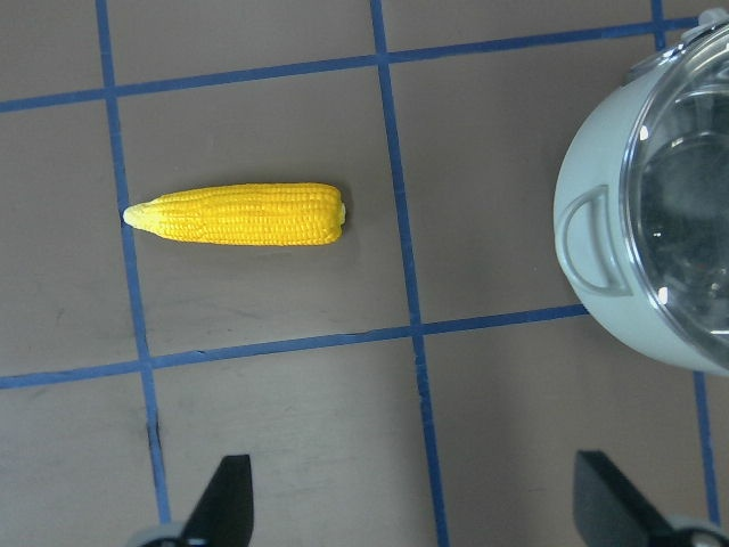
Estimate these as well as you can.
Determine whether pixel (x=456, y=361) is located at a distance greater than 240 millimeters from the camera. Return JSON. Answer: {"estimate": true}
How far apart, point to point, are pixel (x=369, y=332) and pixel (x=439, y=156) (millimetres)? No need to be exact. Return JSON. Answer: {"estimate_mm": 163}
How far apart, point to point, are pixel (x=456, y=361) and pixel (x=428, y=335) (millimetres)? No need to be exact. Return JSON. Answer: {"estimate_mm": 33}
